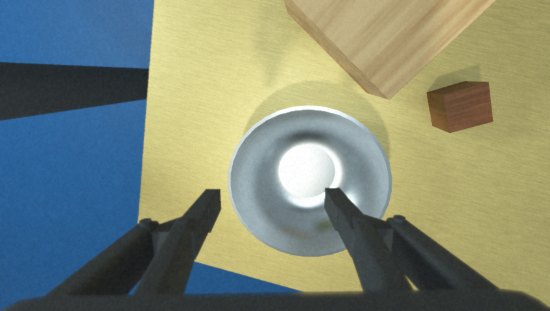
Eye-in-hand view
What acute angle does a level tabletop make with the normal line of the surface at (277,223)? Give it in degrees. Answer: 38
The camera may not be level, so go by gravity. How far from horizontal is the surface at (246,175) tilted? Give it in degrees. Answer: 53
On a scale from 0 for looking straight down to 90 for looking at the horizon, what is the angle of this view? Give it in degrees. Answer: 18
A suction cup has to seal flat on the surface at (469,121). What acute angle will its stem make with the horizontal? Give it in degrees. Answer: 90
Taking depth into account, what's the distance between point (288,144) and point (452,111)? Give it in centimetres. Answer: 15.3
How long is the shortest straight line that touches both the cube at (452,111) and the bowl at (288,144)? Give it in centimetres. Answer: 6.0
